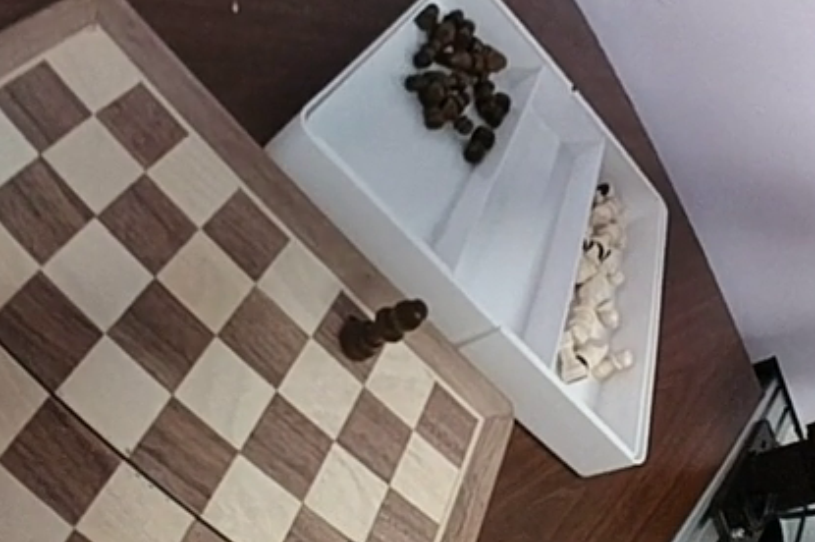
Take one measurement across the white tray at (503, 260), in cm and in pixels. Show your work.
True size ≈ 27.6 cm
Edges: (363, 54), (655, 362)
Size in pixels = √((655 − 363)² + (362 − 54)²) = 424 px
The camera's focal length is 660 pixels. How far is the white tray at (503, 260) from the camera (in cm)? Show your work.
Distance = focal length × true size / size in pixels = 660 × 27.6 / 424 = 43.0 cm
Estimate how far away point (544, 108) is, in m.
0.53
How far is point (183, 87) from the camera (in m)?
0.26
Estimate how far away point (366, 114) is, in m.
0.38
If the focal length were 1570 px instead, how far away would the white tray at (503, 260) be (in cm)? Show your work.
Distance = focal length × true size / size in pixels = 1570 × 27.6 / 424 = 102.2 cm
